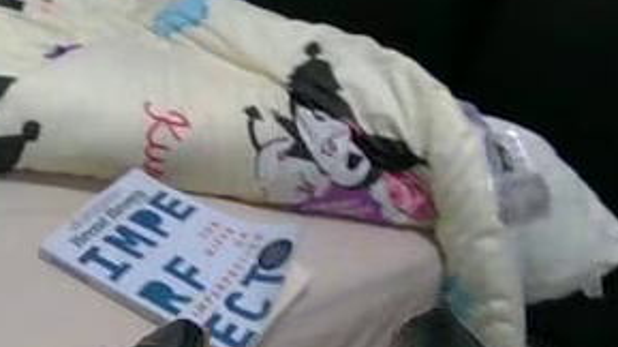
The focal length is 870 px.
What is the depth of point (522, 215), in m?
0.88
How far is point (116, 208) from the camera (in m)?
0.75
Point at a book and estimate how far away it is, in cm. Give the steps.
Pixel: (148, 243)
Endpoints: (91, 201), (285, 306)
Apparent size = √((285 − 91)² + (306 − 201)²) = 221 px
Physical size ≈ 19.2 cm
Distance = focal length × physical size ÷ apparent size = 870 × 19.2 ÷ 221 = 75.6 cm
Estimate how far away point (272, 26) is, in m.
0.93
